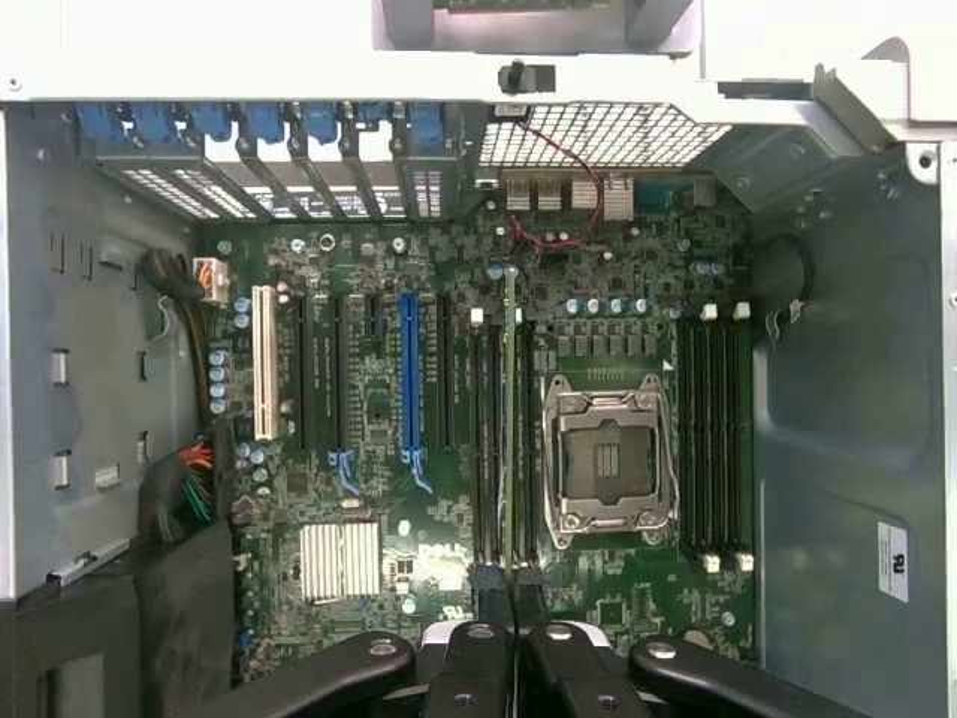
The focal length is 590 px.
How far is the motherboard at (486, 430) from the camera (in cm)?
35.4
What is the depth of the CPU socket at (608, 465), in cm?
35.4
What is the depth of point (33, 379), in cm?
20.6
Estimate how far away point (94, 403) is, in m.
0.243
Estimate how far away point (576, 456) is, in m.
0.352
